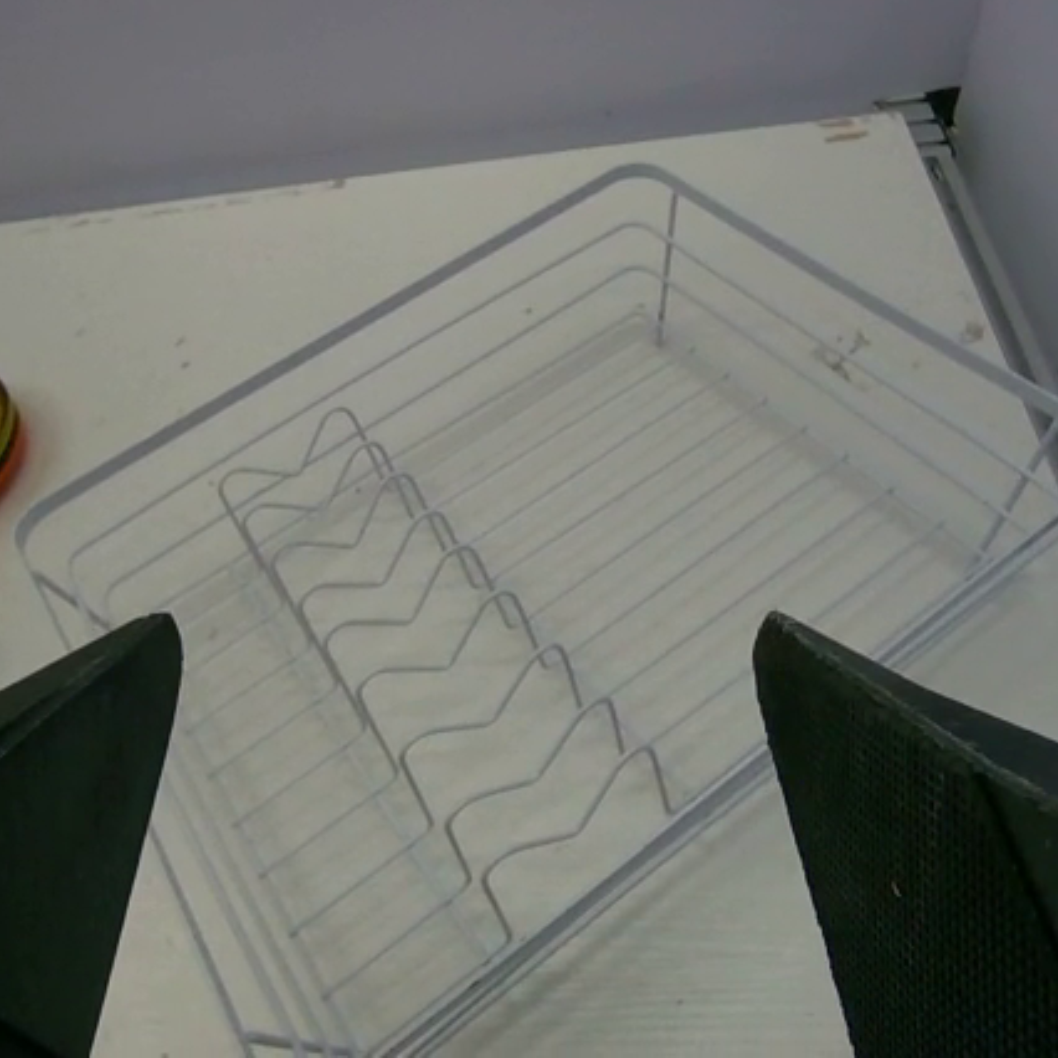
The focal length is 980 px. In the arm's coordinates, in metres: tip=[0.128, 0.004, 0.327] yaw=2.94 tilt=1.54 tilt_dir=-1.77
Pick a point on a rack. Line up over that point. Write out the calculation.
Rack: at (483, 547)
Going straight down, the gripper lands at: (607, 998)
Error right in the image ≈ -0.051 m
Error up in the image ≈ 0.234 m
Image right, in the arm's axes = (cos(yaw), sin(yaw)) = (cos(2.94), sin(2.94)) = (-0.980, 0.200)
Image up, in the arm's axes = (-sin(yaw), cos(yaw)) = (-0.200, -0.980)
Move = error right × image right + error up × image up = -0.051 × (-0.980, 0.200) + 0.234 × (-0.200, -0.980) = (0.003, -0.240) m
Target = tip + move = (0.128, 0.004) + (0.003, -0.240) = (0.131, -0.236) m
Distance to move = √(0.003² + (-0.240)²) = 0.240 m
Lined up already (within 0.02 m)? 0.240 ≥ 0.02, so no
